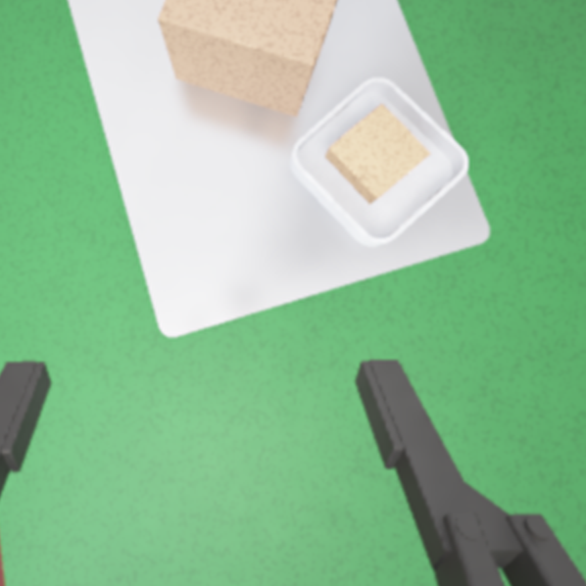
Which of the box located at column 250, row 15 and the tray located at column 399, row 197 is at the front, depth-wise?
Closer: the box
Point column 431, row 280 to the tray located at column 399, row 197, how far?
Looks like 3.2 inches.
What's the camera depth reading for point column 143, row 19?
Estimated at 14.6 inches.
